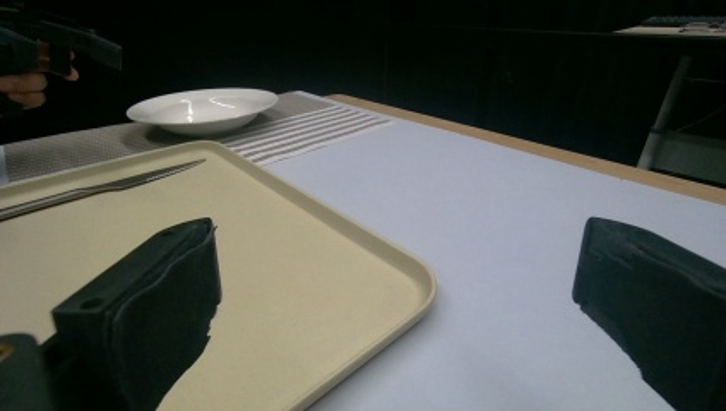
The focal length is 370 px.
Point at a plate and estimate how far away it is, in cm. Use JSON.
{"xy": [209, 101], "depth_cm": 62.0}
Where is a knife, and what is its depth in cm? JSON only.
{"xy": [74, 194], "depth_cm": 36.3}
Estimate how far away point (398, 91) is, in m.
1.627
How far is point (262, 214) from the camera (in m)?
0.328
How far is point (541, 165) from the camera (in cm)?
42.3
